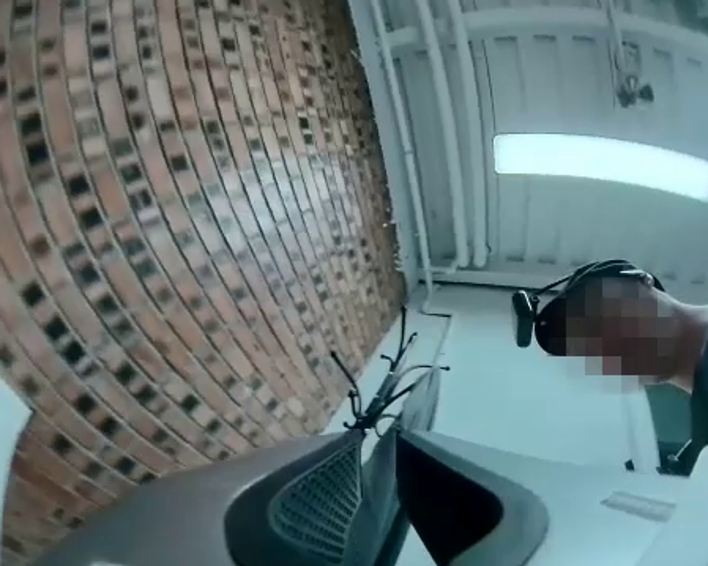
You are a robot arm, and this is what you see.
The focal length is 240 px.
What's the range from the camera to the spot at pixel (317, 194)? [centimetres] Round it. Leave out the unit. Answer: 94
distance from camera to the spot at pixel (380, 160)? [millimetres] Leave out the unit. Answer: 1311
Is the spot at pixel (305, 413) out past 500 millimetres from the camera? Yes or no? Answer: Yes
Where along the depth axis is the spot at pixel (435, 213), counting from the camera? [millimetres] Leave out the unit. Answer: 1779
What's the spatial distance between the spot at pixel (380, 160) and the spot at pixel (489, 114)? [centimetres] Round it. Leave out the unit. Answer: 79
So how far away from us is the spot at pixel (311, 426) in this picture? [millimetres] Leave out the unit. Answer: 946
